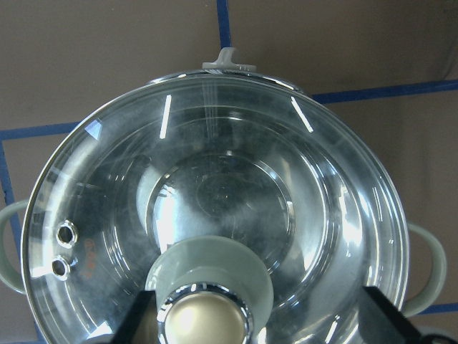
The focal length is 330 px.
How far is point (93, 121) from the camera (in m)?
0.191
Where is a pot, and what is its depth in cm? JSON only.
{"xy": [212, 182], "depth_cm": 25.2}
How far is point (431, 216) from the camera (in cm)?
34.1
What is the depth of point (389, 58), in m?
0.312
